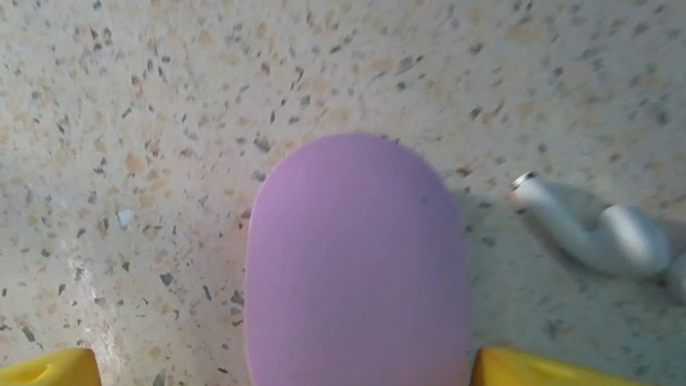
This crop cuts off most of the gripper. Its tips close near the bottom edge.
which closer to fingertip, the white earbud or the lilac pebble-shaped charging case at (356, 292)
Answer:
The lilac pebble-shaped charging case.
